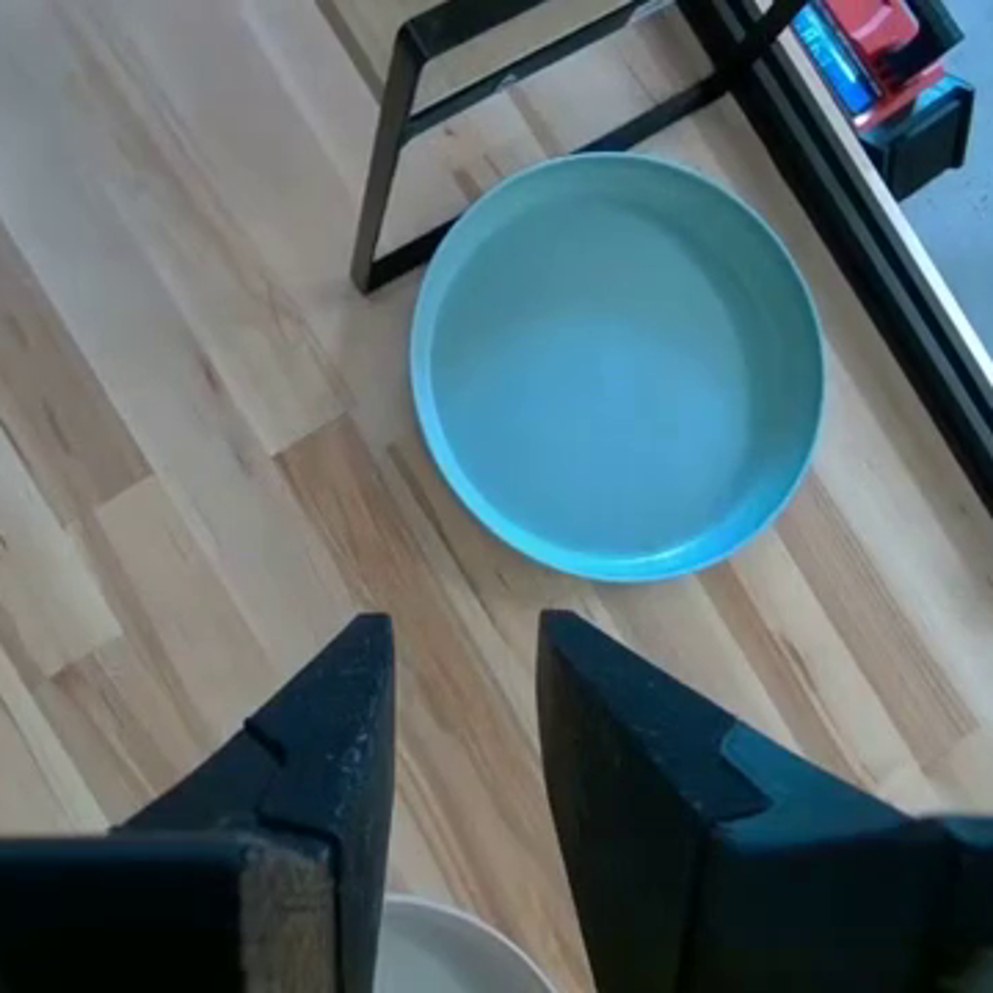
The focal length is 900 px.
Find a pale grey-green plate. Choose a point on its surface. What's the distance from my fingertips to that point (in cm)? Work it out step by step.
Where the fingertips would meet: pixel (473, 652), depth: about 10.9 cm
Pale grey-green plate: pixel (619, 362), depth: about 40.2 cm
Ahead = object depth - fingertip depth = 40.2 - 10.9 = 29.3 cm
Right of the fingertips: about 9.4 cm
Down from the fingertips: about -8.0 cm
Total distance = sqrt(ahead^2 + right^2 + down^2) = sqrt(29.3^2 + 9.4^2 + (-8.0)^2) = 31.8 cm
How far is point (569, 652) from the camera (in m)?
0.09
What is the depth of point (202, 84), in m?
0.39
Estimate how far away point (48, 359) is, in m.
0.37
